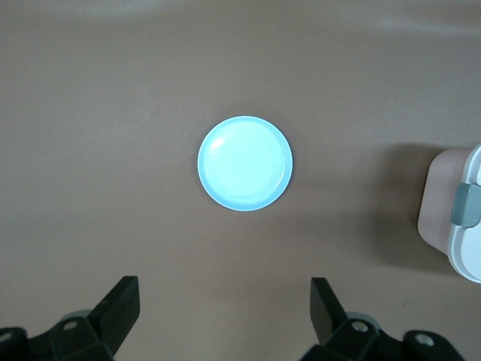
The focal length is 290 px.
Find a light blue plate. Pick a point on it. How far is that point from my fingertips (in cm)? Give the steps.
Where the fingertips would meet: at (224, 293), depth ≈ 16.4 cm
Light blue plate: at (244, 162), depth ≈ 58.6 cm
Forward = object depth − fingertip depth = 58.6 − 16.4 = 42.2 cm
Right of the fingertips ≈ 1.4 cm
Down from the fingertips ≈ -10.6 cm
Distance = √(forward² + right² + down²) = √(42.2² + 1.4² + (-10.6)²) = 43.5 cm
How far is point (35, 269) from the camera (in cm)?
62.0
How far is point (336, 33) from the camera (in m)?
0.562
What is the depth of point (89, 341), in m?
0.096
